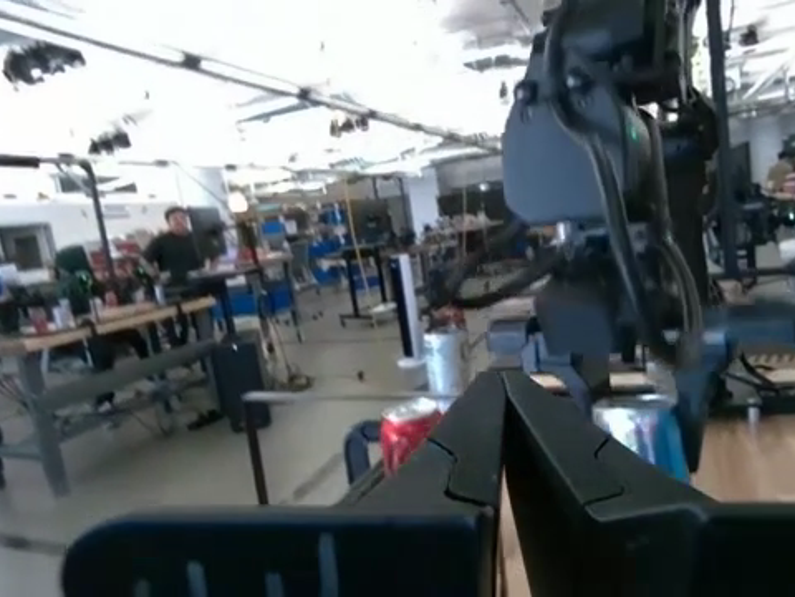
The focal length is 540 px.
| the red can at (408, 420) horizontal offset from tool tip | Left by 2 in |
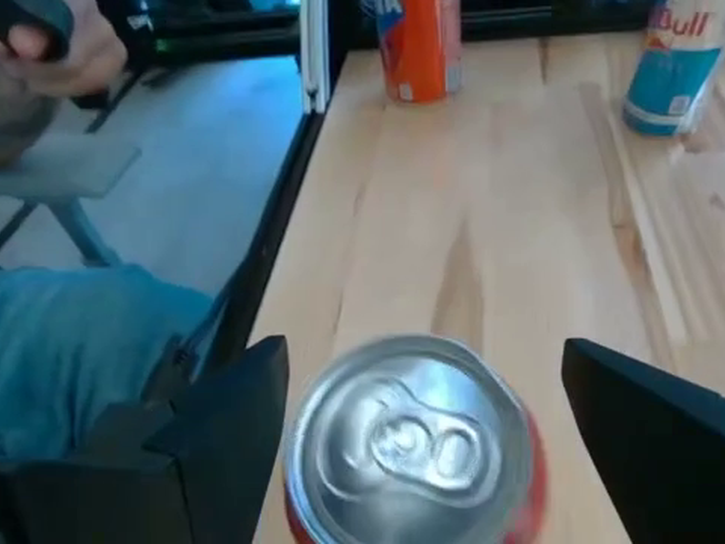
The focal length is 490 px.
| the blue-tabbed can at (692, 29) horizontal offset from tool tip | Right by 7 in |
